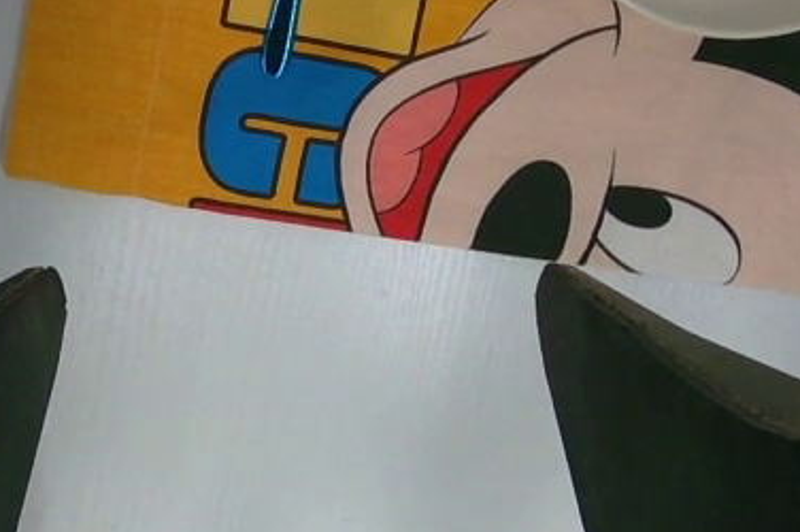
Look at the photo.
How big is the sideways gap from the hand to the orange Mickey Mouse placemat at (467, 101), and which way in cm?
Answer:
6.6 centimetres right
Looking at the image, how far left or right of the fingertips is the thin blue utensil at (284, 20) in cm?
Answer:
0.5 centimetres left
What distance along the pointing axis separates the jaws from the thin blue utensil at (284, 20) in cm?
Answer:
16.2 centimetres
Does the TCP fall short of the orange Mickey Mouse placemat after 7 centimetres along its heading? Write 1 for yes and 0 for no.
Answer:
1
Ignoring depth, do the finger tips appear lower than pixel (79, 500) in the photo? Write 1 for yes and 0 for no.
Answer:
0
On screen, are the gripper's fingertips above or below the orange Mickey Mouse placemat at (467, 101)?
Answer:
below
